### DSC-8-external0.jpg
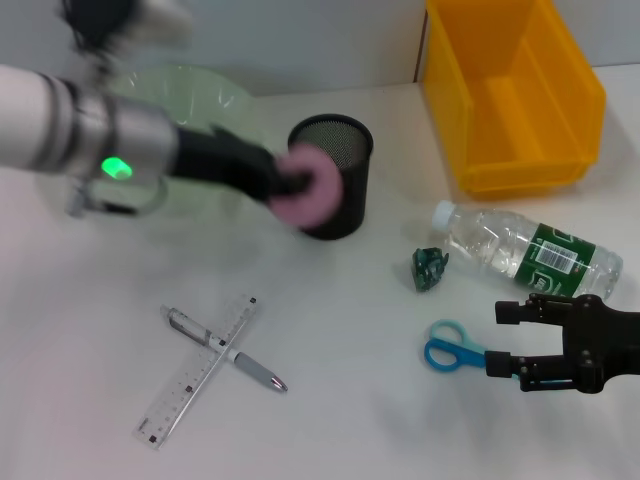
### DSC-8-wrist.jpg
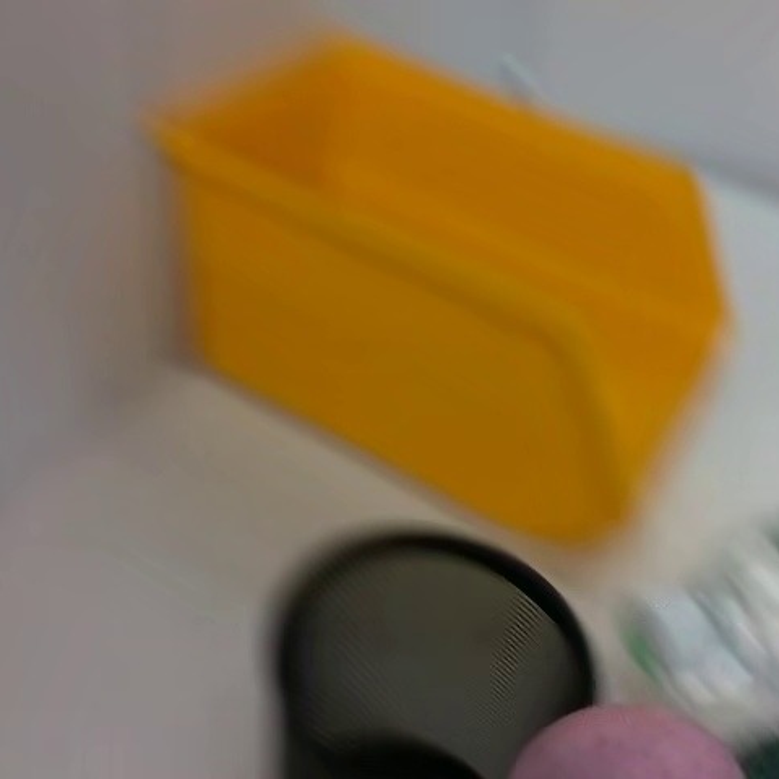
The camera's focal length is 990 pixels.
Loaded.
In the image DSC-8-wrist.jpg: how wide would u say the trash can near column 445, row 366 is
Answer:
234 mm
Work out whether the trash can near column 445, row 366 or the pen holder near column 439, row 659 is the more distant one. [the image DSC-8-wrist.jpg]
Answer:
the trash can
